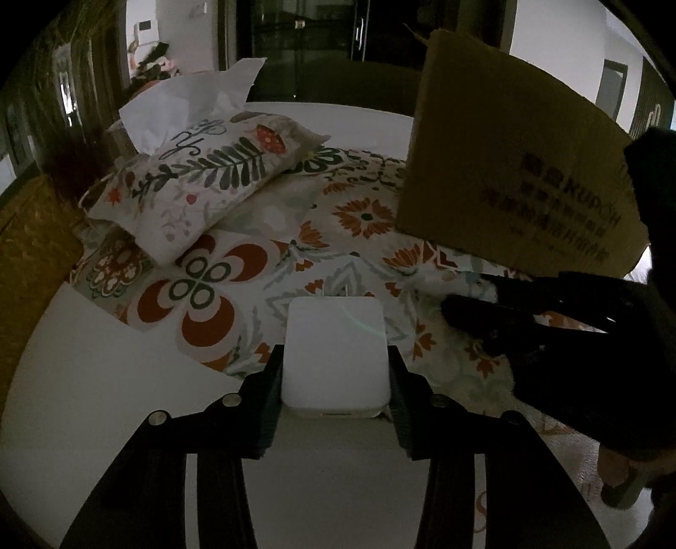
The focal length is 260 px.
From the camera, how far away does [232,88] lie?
16.4cm

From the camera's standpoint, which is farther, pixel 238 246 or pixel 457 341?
pixel 238 246

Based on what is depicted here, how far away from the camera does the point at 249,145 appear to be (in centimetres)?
18.4

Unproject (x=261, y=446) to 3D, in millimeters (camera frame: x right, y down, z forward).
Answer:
(-21, 47, 64)

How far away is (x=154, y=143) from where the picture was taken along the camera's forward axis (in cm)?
14.0

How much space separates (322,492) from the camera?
0.286 ft

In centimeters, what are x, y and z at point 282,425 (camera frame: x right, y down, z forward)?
(-2.4, 6.4, 10.6)

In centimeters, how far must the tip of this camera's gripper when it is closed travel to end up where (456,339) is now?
7.2

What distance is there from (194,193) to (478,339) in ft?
0.67

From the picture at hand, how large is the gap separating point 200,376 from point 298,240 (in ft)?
0.37

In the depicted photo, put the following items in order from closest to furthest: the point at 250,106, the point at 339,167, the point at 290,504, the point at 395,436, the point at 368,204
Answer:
the point at 290,504
the point at 395,436
the point at 368,204
the point at 339,167
the point at 250,106

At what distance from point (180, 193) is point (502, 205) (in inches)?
8.39

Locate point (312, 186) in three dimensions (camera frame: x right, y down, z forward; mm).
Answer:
(-22, -95, 230)

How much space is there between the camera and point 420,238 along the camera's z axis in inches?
7.47

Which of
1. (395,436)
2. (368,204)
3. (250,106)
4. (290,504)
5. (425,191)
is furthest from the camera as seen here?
(250,106)

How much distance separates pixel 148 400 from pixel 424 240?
21.4cm

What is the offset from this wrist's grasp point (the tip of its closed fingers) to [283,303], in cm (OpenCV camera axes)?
(-3.0, -2.5, 1.8)

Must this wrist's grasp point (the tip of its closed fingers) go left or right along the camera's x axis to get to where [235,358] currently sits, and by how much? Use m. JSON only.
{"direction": "left", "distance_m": 0.052}

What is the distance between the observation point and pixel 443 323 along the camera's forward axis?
0.14m

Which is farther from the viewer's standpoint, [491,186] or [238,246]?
[238,246]

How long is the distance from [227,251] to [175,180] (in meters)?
0.06

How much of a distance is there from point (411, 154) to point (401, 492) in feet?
0.61

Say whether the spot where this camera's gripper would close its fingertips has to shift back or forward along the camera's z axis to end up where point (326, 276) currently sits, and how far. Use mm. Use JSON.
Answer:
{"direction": "forward", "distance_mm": 32}

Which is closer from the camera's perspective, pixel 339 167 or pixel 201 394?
pixel 201 394

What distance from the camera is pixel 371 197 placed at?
0.22 metres

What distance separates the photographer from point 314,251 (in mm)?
176

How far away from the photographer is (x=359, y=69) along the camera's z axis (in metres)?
0.47
